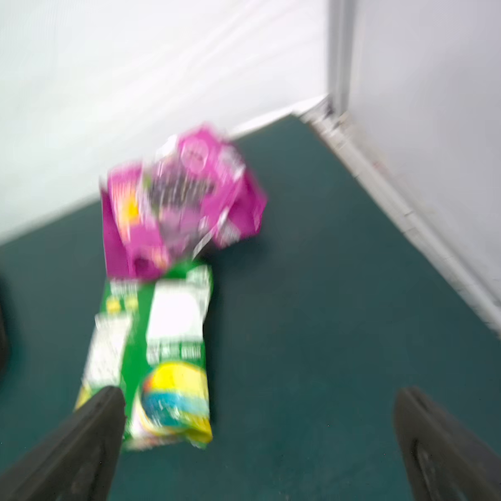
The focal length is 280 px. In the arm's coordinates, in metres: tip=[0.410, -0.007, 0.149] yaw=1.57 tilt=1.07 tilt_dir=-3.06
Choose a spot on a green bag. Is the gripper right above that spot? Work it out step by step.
Green bag: at (175, 320)
Where the gripper would land: (282, 432)
Offset right in the picture ~ -0.092 m
Offset up in the picture ~ 0.080 m
Picture right, in the arm's axes = (cos(yaw), sin(yaw)) = (cos(1.57), sin(1.57)) = (0.001, 1.000)
Picture up, in the arm's axes = (-sin(yaw), cos(yaw)) = (-1.000, 0.001)
Move = offset right * picture right + offset up * picture up = -0.092 * (0.001, 1.000) + 0.080 * (-1.000, 0.001) = (-0.080, -0.092) m
Goal = tip + move = (0.410, -0.007) + (-0.080, -0.092) = (0.330, -0.099) m
Length of the move = sqrt((-0.080)**2 + (-0.092)**2) = 0.122 m
Lined up (within 0.02 m)? 0.122 >= 0.02, so no
